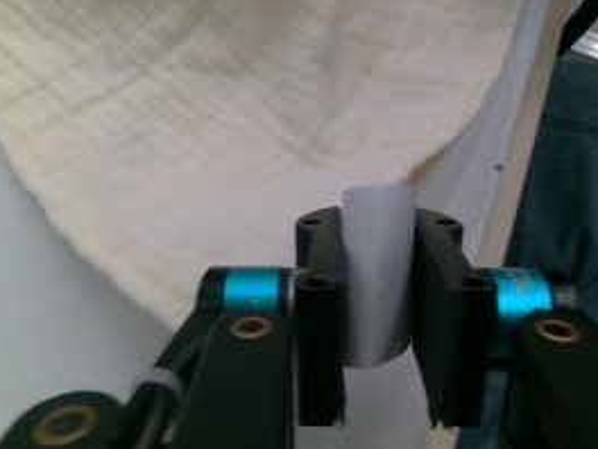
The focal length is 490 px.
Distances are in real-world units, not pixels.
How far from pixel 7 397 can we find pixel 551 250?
274mm

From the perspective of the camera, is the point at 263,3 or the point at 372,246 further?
the point at 263,3

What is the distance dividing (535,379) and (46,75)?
0.735ft

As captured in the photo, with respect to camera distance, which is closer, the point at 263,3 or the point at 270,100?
the point at 270,100

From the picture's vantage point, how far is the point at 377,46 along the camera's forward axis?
8.67 inches

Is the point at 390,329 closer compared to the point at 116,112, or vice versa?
the point at 390,329

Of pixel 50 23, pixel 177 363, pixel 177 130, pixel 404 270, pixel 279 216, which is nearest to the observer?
pixel 177 363

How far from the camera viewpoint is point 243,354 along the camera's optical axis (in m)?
0.065

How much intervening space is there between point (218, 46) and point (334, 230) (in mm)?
155

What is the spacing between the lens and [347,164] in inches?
7.43

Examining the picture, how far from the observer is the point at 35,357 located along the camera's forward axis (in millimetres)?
156

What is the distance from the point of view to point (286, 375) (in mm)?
62

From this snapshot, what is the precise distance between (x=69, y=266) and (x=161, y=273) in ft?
0.105

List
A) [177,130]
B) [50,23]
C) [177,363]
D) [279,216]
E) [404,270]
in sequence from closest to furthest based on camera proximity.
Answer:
[177,363]
[404,270]
[279,216]
[177,130]
[50,23]

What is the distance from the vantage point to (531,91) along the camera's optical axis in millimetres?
207

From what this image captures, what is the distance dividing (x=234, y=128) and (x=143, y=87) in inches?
1.80

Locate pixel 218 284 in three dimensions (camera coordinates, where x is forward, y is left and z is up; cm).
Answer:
(8.4, 1.3, -1.0)

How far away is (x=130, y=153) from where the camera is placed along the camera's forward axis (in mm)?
194

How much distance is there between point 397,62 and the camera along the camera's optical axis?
21.5 cm

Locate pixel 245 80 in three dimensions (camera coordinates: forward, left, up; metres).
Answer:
(0.212, 0.022, 0.061)

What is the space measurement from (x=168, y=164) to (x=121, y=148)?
0.021 metres

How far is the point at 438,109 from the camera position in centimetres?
20.1

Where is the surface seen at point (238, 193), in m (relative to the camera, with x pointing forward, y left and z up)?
(0.183, 0.022, 0.011)
